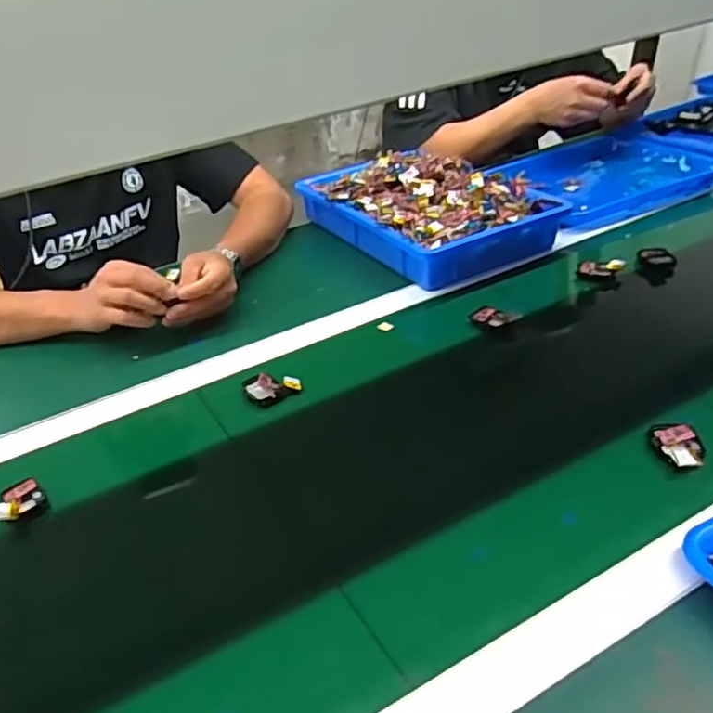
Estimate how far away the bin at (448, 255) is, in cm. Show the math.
Endpoints: (295, 187), (560, 226)
Physical size ≈ 40.4 cm
Apparent size = √((560 − 295)² + (226 − 187)²) = 268 px
Focal length ≈ 620 px
Distance = focal length × physical size / apparent size = 620 × 40.4 / 268 = 93.5 cm
